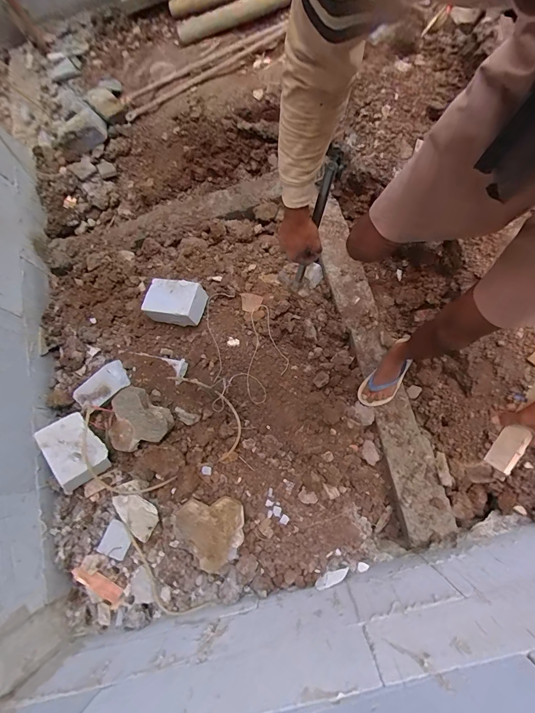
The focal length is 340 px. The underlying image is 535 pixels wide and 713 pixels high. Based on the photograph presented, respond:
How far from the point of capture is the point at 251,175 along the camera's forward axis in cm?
144.6

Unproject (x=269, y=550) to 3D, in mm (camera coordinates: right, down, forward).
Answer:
(6, 581, 1010)

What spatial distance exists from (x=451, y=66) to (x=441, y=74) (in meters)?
0.037

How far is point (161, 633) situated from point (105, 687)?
0.206 metres

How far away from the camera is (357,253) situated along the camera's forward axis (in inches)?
28.71

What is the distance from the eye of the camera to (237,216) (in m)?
1.434

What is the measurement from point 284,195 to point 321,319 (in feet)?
2.307

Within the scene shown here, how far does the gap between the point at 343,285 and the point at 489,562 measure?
3.119ft

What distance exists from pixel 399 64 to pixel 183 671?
1.938 meters

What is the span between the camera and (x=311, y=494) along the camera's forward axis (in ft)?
3.520

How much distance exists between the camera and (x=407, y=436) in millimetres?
1135

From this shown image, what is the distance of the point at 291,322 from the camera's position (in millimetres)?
1264

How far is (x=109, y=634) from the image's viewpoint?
37.57 inches

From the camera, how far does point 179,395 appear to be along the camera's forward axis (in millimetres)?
1115

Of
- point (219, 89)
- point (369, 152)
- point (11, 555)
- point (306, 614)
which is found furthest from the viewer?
point (219, 89)

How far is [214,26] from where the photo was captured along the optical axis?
152.1 centimetres

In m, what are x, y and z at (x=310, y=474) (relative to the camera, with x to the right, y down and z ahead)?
(0.136, 0.378, 1.078)

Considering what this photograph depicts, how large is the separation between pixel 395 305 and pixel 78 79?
5.953 feet

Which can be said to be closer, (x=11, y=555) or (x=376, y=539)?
(x=11, y=555)

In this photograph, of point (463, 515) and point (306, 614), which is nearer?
point (306, 614)

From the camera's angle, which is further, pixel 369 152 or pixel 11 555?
pixel 369 152

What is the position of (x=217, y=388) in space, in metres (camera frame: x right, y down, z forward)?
(-0.170, 0.108, 1.149)

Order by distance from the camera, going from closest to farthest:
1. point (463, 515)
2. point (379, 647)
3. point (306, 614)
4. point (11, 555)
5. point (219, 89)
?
point (379, 647) → point (306, 614) → point (11, 555) → point (463, 515) → point (219, 89)
